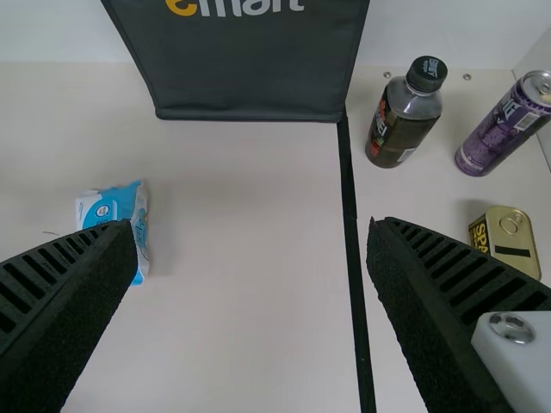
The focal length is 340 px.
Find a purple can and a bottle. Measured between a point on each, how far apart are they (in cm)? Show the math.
Purple can: at (521, 114), depth ≈ 38.7 cm
Bottle: at (408, 112), depth ≈ 39.8 cm
Gap across the image ≈ 12.7 cm
Depth gap = 39.8 − 38.7 = 1.1 cm
Distance = √(gap across the image² + depth gap²) = √(12.7² + 1.1²) = 12.7 cm
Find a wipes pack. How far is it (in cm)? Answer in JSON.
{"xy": [117, 202], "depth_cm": 42.2}
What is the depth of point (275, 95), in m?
0.499
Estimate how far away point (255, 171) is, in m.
0.505
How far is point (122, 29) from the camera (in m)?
0.397
